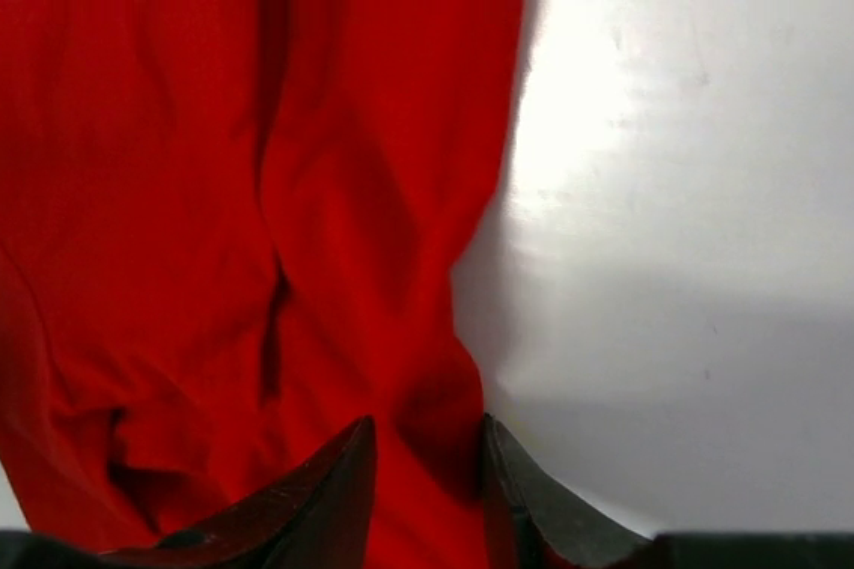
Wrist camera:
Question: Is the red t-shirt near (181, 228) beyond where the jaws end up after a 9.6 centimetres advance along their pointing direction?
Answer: No

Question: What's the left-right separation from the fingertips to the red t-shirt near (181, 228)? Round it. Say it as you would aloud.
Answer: Seven centimetres to the left

